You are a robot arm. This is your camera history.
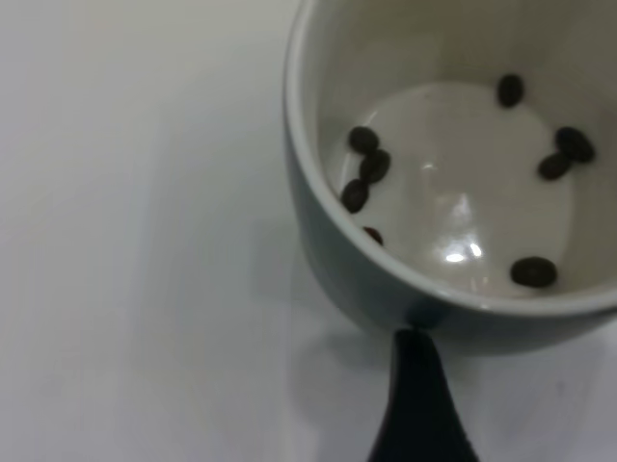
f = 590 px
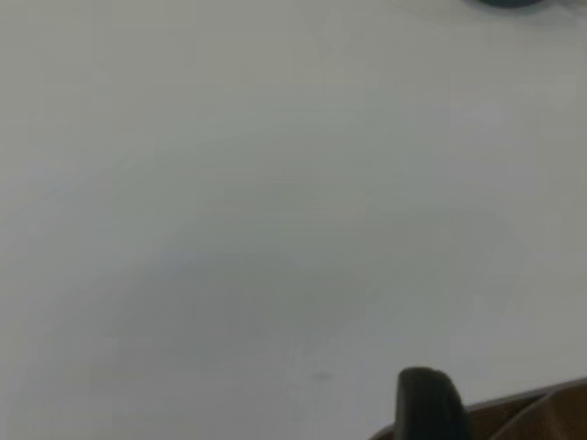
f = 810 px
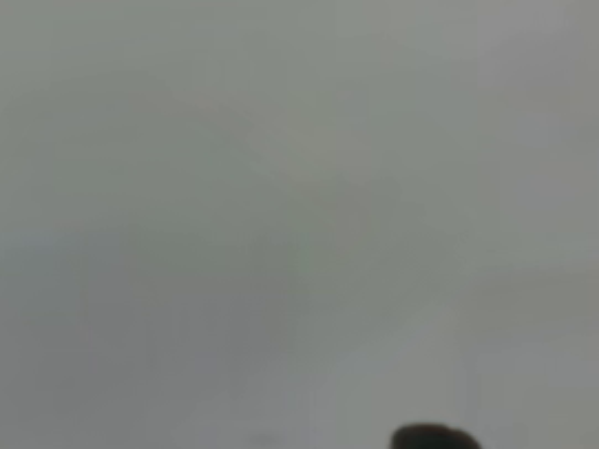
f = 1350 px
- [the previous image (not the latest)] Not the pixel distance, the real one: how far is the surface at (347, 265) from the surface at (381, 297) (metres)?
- Roughly 0.029 meters in a straight line.
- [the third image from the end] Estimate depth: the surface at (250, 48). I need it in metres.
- Depth: 0.226 meters.
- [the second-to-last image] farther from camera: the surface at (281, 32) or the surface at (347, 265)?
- The surface at (281, 32) is the farther one.
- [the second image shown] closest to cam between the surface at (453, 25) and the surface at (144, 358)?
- It's the surface at (144, 358).
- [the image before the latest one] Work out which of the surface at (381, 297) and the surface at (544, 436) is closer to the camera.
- The closer one is the surface at (381, 297).
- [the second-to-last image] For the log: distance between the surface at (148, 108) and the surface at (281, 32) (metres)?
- Somewhere around 0.113 meters.
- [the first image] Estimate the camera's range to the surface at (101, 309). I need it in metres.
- Estimated at 0.211 meters.
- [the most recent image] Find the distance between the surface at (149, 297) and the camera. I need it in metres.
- The surface at (149, 297) sits about 0.493 meters away.
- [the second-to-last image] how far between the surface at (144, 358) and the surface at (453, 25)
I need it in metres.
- 0.324 meters
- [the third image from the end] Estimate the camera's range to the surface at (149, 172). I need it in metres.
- I'd say 0.220 meters.
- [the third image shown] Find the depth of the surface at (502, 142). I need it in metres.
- 0.530 meters, roughly.
